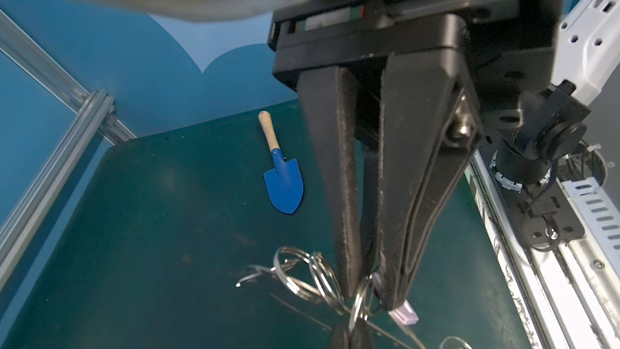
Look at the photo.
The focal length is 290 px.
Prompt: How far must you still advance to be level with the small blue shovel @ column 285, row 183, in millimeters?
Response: 354 mm

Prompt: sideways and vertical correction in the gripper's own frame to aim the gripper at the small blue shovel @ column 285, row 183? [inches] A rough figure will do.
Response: left 4 in, down 6 in

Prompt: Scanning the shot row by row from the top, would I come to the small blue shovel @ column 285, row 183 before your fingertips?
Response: yes

